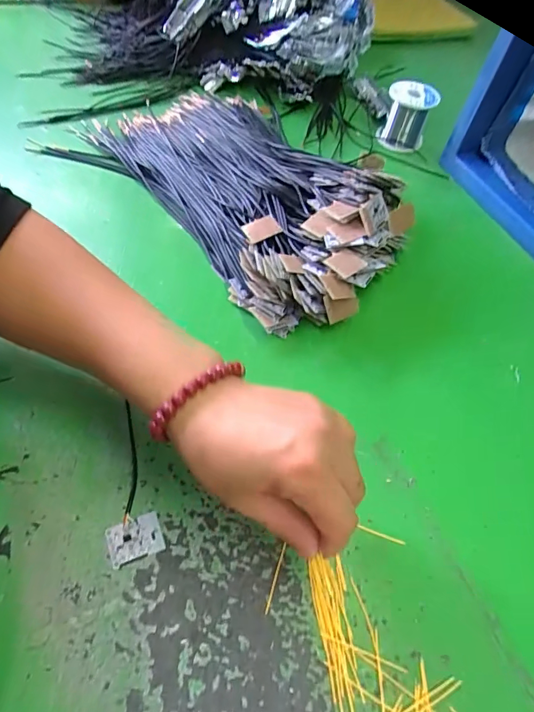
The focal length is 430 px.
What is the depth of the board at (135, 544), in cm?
26.8
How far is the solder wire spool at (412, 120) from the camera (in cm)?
54.4
